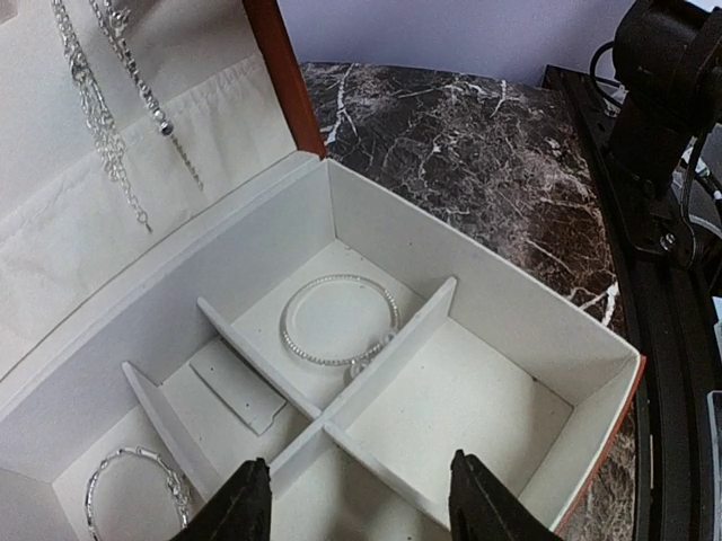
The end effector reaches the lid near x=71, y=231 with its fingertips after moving 11.7 centimeters to the left, 5.0 centimeters up and 6.1 centimeters forward.
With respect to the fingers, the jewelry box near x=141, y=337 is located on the left.
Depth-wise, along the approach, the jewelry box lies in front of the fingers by 6.5 centimeters.
